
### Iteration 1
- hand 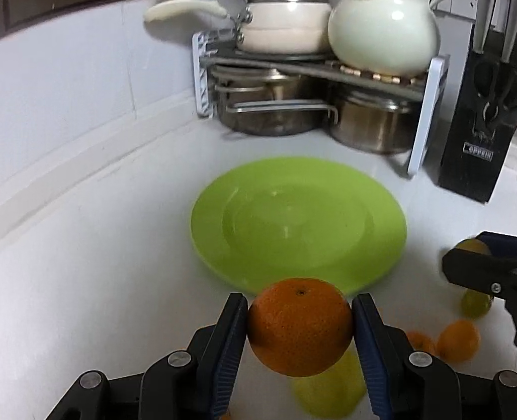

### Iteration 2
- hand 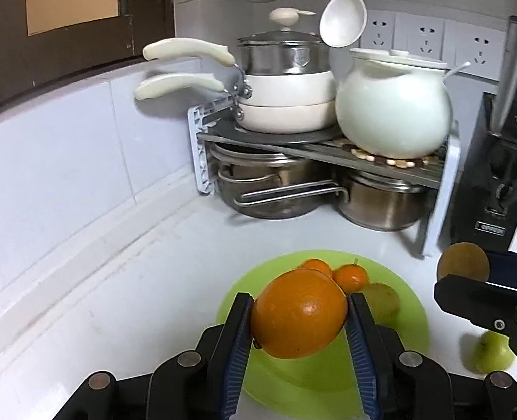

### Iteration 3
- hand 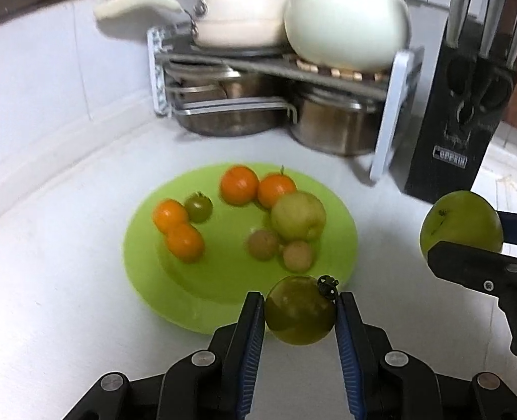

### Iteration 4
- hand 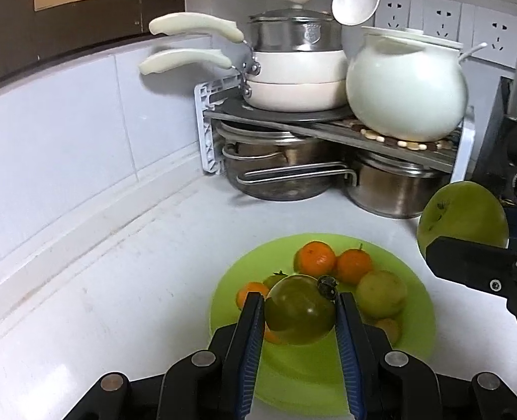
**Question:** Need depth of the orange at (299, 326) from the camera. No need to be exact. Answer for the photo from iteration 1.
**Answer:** 100 mm

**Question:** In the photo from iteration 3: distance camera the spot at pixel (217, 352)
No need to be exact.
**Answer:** 84 mm

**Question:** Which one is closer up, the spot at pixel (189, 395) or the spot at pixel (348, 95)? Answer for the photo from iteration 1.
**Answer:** The spot at pixel (189, 395)

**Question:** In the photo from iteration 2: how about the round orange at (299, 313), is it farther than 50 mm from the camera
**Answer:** Yes

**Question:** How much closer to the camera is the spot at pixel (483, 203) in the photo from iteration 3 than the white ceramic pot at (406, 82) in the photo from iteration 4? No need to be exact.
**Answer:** 145 mm

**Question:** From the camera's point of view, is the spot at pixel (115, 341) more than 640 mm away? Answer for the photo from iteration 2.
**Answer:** No

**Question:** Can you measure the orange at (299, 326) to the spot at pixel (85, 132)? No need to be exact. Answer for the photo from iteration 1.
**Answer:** 456 mm

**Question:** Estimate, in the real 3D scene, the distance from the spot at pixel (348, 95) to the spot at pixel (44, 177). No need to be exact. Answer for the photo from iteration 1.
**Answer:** 459 mm

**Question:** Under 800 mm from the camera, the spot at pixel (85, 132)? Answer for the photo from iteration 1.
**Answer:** Yes

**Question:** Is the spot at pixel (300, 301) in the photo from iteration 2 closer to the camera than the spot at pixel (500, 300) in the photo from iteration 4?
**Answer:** Yes

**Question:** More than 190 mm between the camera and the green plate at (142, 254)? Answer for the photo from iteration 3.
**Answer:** Yes

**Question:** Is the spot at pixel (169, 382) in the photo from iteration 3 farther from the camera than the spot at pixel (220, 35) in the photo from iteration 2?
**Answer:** No

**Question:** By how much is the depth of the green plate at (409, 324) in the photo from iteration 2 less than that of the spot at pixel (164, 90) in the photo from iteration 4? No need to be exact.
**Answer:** 160 mm

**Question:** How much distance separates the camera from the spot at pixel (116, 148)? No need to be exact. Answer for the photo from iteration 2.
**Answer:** 414 mm

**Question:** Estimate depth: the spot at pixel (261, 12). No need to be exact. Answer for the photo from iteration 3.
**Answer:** 360 mm

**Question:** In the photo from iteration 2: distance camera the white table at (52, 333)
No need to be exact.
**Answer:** 311 mm

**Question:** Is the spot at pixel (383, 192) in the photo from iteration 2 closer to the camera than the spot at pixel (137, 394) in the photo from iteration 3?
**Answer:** No

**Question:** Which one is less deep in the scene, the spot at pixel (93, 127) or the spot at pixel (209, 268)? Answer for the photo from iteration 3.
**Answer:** The spot at pixel (209, 268)

